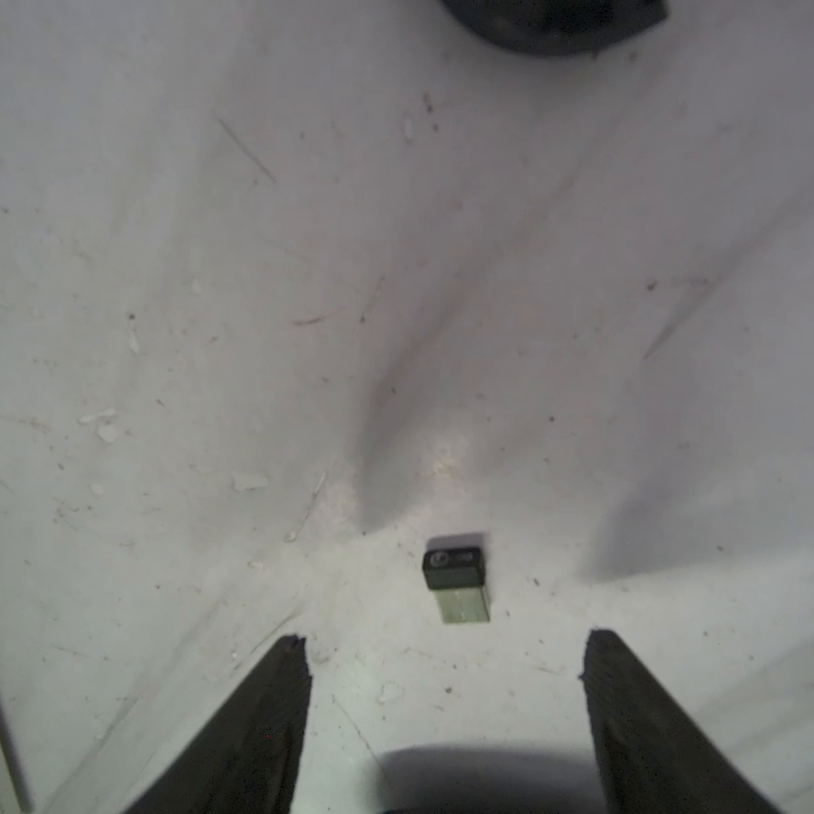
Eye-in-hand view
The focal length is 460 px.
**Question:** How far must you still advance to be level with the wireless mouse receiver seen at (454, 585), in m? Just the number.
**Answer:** 0.016

